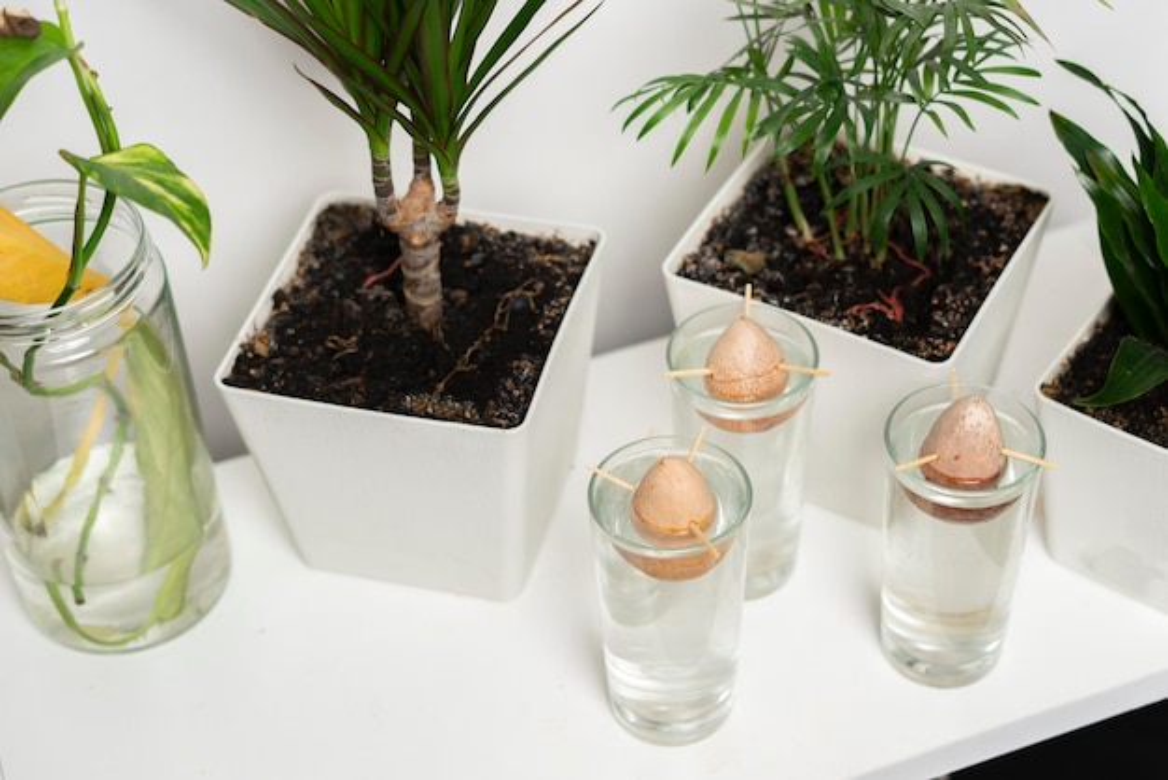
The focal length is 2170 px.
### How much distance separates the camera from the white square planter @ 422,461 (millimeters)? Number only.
860

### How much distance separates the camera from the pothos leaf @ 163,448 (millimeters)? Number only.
883

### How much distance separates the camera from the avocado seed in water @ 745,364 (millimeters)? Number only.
847

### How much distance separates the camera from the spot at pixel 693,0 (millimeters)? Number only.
940

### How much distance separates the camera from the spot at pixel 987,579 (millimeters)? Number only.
848

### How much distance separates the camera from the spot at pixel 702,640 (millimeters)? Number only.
838

